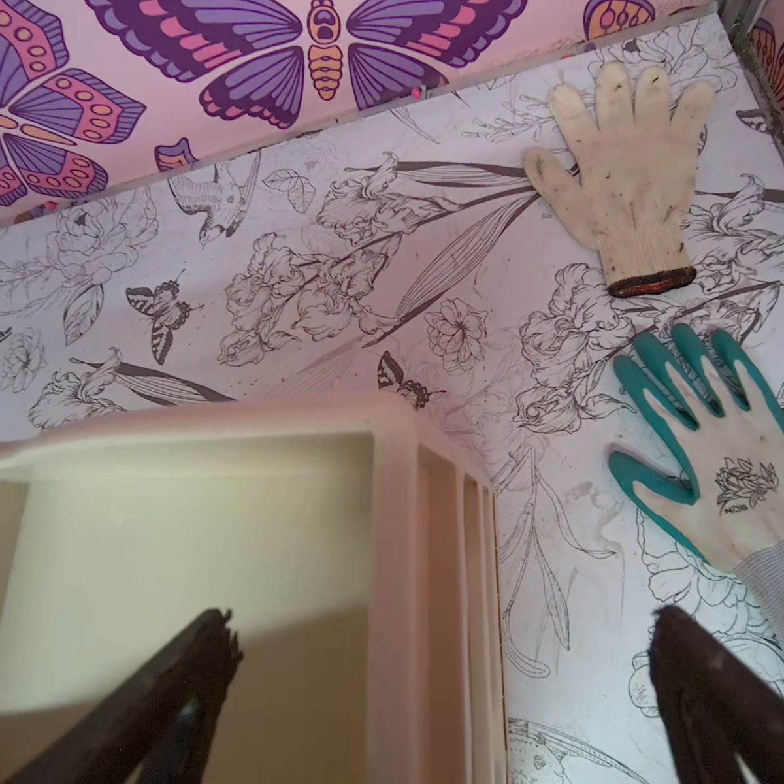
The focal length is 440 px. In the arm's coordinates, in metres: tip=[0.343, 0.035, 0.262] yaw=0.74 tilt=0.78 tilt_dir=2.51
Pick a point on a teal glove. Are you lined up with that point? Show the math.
Teal glove: pixel (745, 510)
Where the gripper would land if lowered vertically: (505, 561)
Offset right in the image ≈ 0.165 m
Offset up in the image ≈ 0.035 m
Image right, in the arm's axes = (cos(yaw), sin(yaw)) = (cos(0.74), sin(0.74)) = (0.738, 0.674)
Image up, in the arm's axes = (-sin(yaw), cos(yaw)) = (-0.674, 0.738)
Move = offset right × image right + offset up × image up = 0.165 × (0.738, 0.674) + 0.035 × (-0.674, 0.738) = (0.098, 0.137) m
New position = tip + move = (0.343, 0.035) + (0.098, 0.137) = (0.441, 0.172) m
Distance to move = √(0.098² + 0.137²) = 0.168 m
Lined up (within 0.02 m)? 0.168 ≥ 0.02, so no
